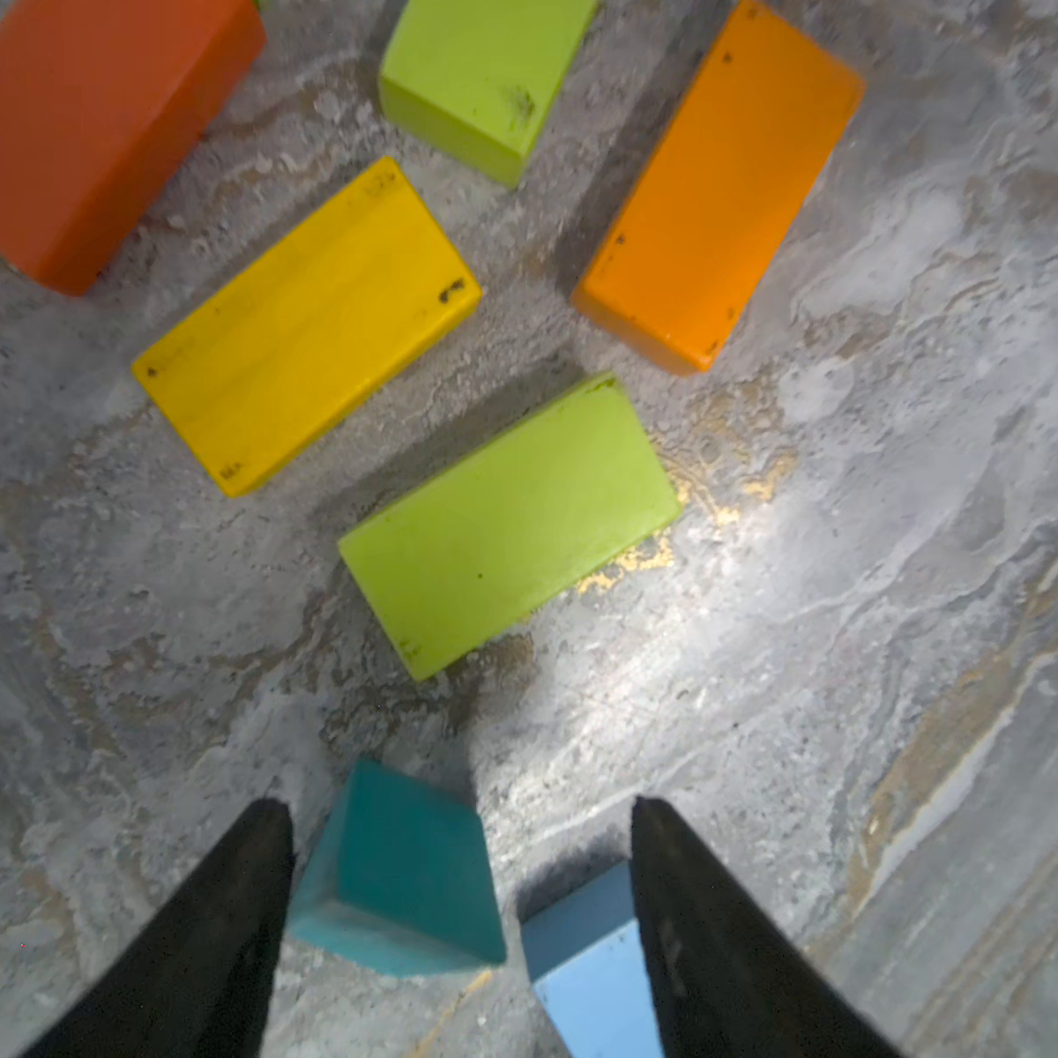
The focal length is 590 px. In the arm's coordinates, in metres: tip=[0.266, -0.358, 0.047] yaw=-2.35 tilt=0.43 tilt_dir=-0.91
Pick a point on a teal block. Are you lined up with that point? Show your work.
Teal block: at (397, 905)
Spot straight below the gripper: (455, 741)
Gap right in the image ≈ -0.011 m
Gap up in the image ≈ -0.012 m
Image right, in the arm's axes = (cos(yaw), sin(yaw)) = (cos(-2.35), sin(-2.35)) = (-0.703, -0.711)
Image up, in the arm's axes = (-sin(yaw), cos(yaw)) = (0.711, -0.703)
Move = gap right × image right + gap up × image up = -0.011 × (-0.703, -0.711) + (-0.012) × (0.711, -0.703) = (-0.001, 0.016) m
Goal = tip + move = (0.266, -0.358) + (-0.001, 0.016) = (0.265, -0.342) m
Length of the move = √((-0.001)² + 0.016²) = 0.016 m
Lined up (within 0.02 m)? 0.016 < 0.02, so yes
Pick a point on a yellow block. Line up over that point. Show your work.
Yellow block: at (361, 288)
Spot straight below the gripper: (455, 741)
Gap right in the image ≈ -0.016 m
Gap up in the image ≈ 0.085 m
Image right, in the arm's axes = (cos(yaw), sin(yaw)) = (cos(-2.35), sin(-2.35)) = (-0.703, -0.711)
Image up, in the arm's axes = (-sin(yaw), cos(yaw)) = (0.711, -0.703)
Move = gap right × image right + gap up × image up = -0.016 × (-0.703, -0.711) + 0.085 × (0.711, -0.703) = (0.072, -0.048) m
Goal = tip + move = (0.266, -0.358) + (0.072, -0.048) = (0.338, -0.406) m
Length of the move = √(0.072² + (-0.048)²) = 0.087 m
Lined up before moving (within 0.02 m)? 0.087 ≥ 0.02, so no
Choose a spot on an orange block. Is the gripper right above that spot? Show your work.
Orange block: at (767, 108)
Spot straight below the gripper: (455, 741)
Gap right in the image ≈ 0.057 m
Gap up in the image ≈ 0.116 m
Image right, in the arm's axes = (cos(yaw), sin(yaw)) = (cos(-2.35), sin(-2.35)) = (-0.703, -0.711)
Image up, in the arm's axes = (-sin(yaw), cos(yaw)) = (0.711, -0.703)
Move = gap right × image right + gap up × image up = 0.057 × (-0.703, -0.711) + 0.116 × (0.711, -0.703) = (0.042, -0.122) m
Goal = tip + move = (0.266, -0.358) + (0.042, -0.122) = (0.308, -0.480) m
Length of the move = √(0.042² + (-0.122)²) = 0.129 m
Lined up (within 0.02 m)? 0.129 ≥ 0.02, so no
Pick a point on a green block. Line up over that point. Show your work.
Green block: at (490, 538)
Spot straight below the gripper: (455, 741)
Gap right in the image ≈ 0.006 m
Gap up in the image ≈ 0.042 m
Image right, in the arm's axes = (cos(yaw), sin(yaw)) = (cos(-2.35), sin(-2.35)) = (-0.703, -0.711)
Image up, in the arm's axes = (-sin(yaw), cos(yaw)) = (0.711, -0.703)
Move = gap right × image right + gap up × image up = 0.006 × (-0.703, -0.711) + 0.042 × (0.711, -0.703) = (0.026, -0.034) m
Goal = tip + move = (0.266, -0.358) + (0.026, -0.034) = (0.292, -0.392) m
Length of the move = √(0.026² + (-0.034)²) = 0.043 m
Lined up before moving (within 0.02 m)? 0.043 ≥ 0.02, so no
